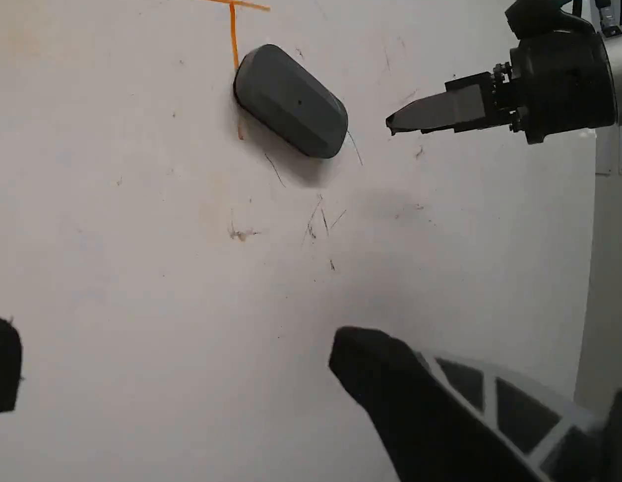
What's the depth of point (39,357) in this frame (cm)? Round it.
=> 30 cm
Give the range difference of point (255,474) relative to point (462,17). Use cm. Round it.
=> -17 cm
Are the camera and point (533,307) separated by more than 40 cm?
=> Yes
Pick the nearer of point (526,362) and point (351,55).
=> Point (351,55)
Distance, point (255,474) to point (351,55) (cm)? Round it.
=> 42 cm
